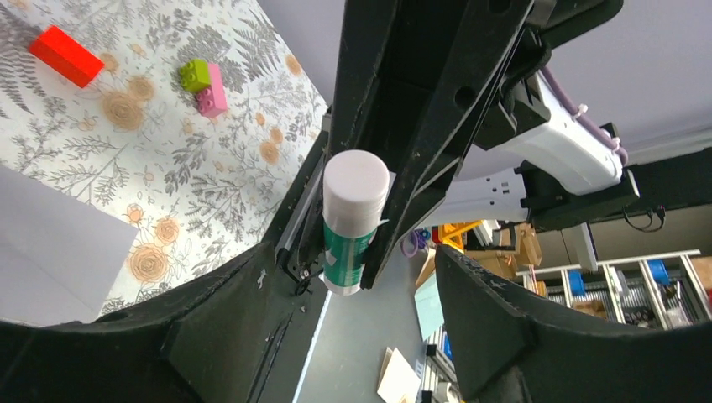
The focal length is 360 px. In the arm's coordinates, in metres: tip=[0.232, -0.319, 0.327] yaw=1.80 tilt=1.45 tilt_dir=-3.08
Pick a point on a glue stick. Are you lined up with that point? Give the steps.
Glue stick: pixel (354, 171)
Where the gripper would land if it went straight down: (352, 250)
Gap right in the picture ≈ -0.040 m
Gap up in the picture ≈ 0.006 m
Picture right, in the arm's axes = (cos(yaw), sin(yaw)) = (cos(1.80), sin(1.80)) = (-0.227, 0.974)
Picture up, in the arm's axes = (-sin(yaw), cos(yaw)) = (-0.974, -0.227)
Move = gap right × picture right + gap up × picture up = -0.040 × (-0.227, 0.974) + 0.006 × (-0.974, -0.227) = (0.003, -0.040) m
Goal = tip + move = (0.232, -0.319) + (0.003, -0.040) = (0.235, -0.359) m
Length of the move = √(0.003² + (-0.040)²) = 0.040 m
Lined up (within 0.02 m)? 0.040 ≥ 0.02, so no
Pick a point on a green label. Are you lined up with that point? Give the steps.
Green label: pixel (344, 248)
Where the gripper would land if it went straight down: (352, 250)
Gap right in the picture ≈ -0.020 m
Gap up in the picture ≈ -0.008 m
Picture right, in the arm's axes = (cos(yaw), sin(yaw)) = (cos(1.80), sin(1.80)) = (-0.227, 0.974)
Picture up, in the arm's axes = (-sin(yaw), cos(yaw)) = (-0.974, -0.227)
Move = gap right × picture right + gap up × picture up = -0.020 × (-0.227, 0.974) + (-0.008) × (-0.974, -0.227) = (0.012, -0.018) m
Goal = tip + move = (0.232, -0.319) + (0.012, -0.018) = (0.244, -0.337) m
Length of the move = √(0.012² + (-0.018)²) = 0.022 m
Lined up (within 0.02 m)? 0.022 ≥ 0.02, so no
